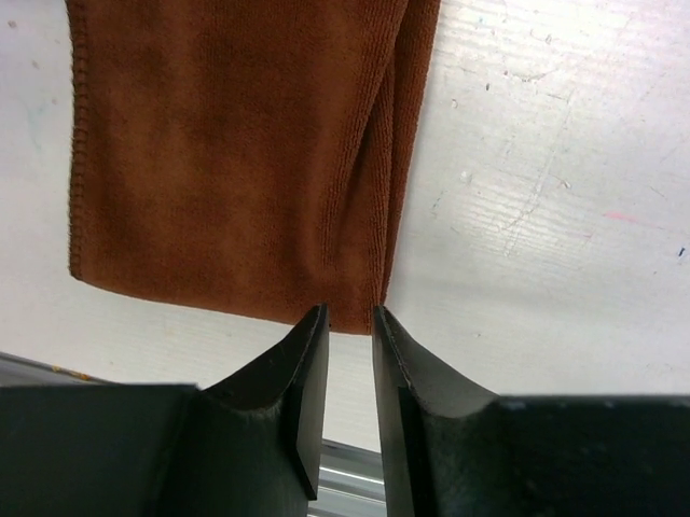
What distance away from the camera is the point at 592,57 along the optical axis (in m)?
0.158

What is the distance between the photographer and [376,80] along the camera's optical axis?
0.513 feet

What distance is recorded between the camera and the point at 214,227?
0.193 m

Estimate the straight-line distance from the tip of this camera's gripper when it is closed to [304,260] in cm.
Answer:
5.0

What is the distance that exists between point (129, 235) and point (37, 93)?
0.075 m

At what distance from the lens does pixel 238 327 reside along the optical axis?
0.231 meters

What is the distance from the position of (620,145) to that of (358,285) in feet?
0.402

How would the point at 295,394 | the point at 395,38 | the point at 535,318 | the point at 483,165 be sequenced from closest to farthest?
1. the point at 295,394
2. the point at 395,38
3. the point at 483,165
4. the point at 535,318

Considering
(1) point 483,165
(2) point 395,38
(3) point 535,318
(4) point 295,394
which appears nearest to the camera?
(4) point 295,394

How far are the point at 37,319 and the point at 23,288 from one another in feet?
0.067

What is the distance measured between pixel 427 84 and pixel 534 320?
0.121m

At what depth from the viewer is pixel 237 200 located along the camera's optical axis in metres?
0.187

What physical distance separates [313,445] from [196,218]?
0.122m

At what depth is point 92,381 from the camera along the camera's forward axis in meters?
0.262

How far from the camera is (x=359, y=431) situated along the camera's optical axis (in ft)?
0.828

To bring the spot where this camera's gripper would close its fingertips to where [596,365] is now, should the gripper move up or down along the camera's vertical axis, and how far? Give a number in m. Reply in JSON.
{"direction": "down", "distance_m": 0.033}

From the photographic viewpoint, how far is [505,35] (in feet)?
0.521

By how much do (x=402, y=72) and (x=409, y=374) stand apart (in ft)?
0.403

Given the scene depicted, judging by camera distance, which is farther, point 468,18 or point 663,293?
point 663,293

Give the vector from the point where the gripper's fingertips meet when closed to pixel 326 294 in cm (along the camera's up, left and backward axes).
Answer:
(0.4, 1.1, -4.7)

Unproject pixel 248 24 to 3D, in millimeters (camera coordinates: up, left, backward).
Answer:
(91, 40, -159)

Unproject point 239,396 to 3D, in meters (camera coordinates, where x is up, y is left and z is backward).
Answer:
(-0.022, 0.019, -0.072)

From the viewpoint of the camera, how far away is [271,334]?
0.230 m

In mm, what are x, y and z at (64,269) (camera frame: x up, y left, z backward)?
(-2, 158, -229)

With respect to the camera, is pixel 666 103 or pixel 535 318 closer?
pixel 666 103

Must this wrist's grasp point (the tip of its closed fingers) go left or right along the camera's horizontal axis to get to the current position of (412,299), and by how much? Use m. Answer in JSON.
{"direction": "right", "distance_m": 0.030}
